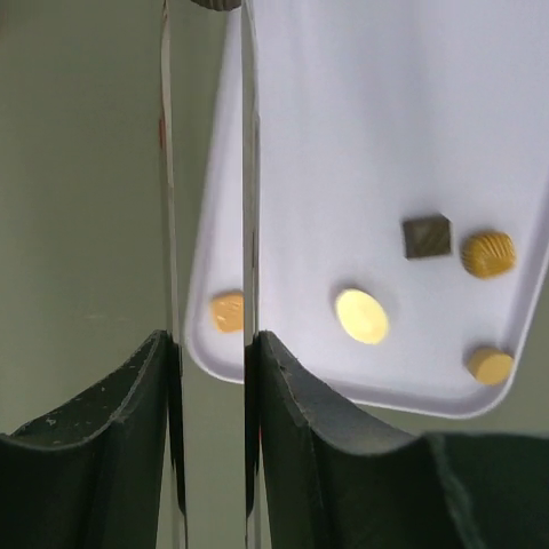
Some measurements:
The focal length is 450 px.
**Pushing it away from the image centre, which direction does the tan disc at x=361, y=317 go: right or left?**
Right.

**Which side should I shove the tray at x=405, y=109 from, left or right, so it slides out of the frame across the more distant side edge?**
Right.

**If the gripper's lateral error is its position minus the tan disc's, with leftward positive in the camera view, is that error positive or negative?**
Positive.

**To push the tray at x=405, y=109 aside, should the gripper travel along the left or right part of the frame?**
Right.

